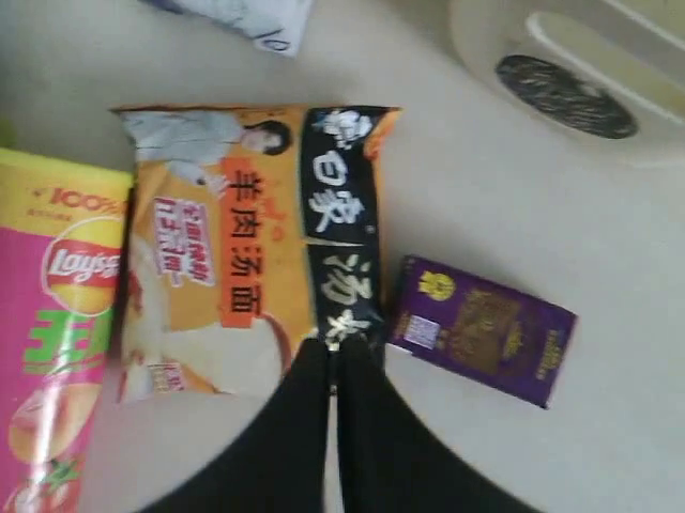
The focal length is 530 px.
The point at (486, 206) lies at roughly 29.8 cm from the camera.
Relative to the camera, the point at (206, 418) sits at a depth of 30.1 cm.
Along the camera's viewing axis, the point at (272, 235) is 25.3 cm out.
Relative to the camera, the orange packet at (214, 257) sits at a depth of 25.5 cm.
